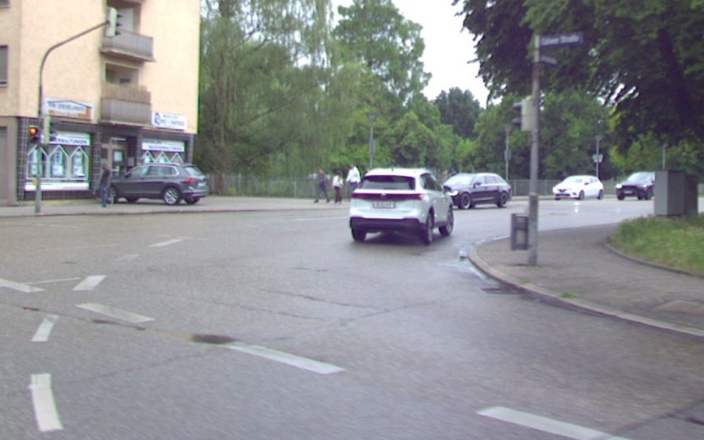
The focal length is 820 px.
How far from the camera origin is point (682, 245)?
1312 cm

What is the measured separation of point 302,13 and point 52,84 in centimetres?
2301

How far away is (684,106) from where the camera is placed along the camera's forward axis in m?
19.5

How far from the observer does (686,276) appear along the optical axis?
1217cm

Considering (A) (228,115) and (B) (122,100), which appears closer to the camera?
(B) (122,100)

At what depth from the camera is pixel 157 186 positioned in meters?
32.8

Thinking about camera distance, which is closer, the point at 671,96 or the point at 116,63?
the point at 671,96

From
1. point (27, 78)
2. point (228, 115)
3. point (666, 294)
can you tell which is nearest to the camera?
point (666, 294)

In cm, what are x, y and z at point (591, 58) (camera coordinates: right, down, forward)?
(497, -325, 1633)

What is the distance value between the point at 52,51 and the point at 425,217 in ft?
67.1

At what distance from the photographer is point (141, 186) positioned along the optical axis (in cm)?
3293

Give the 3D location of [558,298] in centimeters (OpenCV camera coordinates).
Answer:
(275, 100, 1067)

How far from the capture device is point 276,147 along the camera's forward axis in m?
54.0

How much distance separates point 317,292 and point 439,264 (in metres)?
4.18

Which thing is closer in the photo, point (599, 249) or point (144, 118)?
point (599, 249)

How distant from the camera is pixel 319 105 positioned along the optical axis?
57.6 metres

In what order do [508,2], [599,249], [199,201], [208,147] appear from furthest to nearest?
[208,147]
[199,201]
[508,2]
[599,249]

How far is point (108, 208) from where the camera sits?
33.3 meters

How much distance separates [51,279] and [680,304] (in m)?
8.77

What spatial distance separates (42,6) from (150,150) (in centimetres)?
860

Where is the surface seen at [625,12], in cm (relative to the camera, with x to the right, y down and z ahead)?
(496, -365, 1419)

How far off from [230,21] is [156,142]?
1544 centimetres

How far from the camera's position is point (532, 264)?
1461cm
